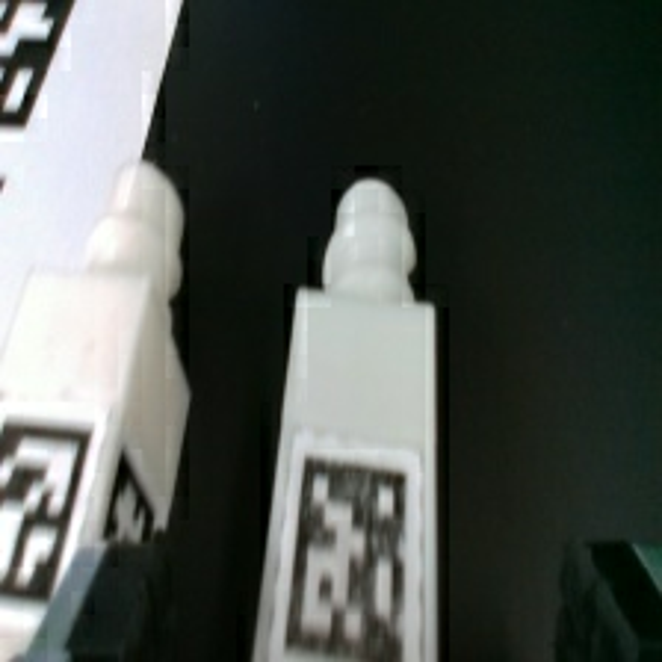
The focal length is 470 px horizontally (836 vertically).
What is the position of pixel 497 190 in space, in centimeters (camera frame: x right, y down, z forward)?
(5.2, -2.4, 15.0)

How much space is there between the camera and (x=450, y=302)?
13.6cm

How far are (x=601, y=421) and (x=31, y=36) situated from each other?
0.21 m

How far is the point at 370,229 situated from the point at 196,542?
0.199 feet

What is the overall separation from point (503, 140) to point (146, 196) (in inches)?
4.46

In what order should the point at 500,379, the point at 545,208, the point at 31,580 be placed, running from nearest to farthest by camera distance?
the point at 31,580 → the point at 500,379 → the point at 545,208

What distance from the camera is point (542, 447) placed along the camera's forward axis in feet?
0.40

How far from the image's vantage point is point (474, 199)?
14.9 centimetres

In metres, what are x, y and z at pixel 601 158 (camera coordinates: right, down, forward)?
(0.087, -0.031, 0.154)

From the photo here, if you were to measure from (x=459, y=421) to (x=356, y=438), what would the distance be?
0.04 metres

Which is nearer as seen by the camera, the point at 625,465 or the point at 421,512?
the point at 421,512

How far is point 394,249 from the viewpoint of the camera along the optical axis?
115mm

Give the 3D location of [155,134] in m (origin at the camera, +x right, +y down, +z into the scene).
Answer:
(-0.062, -0.037, 0.162)

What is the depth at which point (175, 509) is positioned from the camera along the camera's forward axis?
4.62 inches

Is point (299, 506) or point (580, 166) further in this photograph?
point (580, 166)

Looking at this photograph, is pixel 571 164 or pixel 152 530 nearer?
pixel 152 530

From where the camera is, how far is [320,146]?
15.9cm

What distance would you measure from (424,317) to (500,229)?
0.06 m

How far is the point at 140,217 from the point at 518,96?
0.415 feet

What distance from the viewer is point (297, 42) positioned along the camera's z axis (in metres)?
0.18

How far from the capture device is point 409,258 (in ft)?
0.39

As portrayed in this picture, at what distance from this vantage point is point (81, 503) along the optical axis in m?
0.09

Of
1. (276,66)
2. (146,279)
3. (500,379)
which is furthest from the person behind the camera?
(276,66)
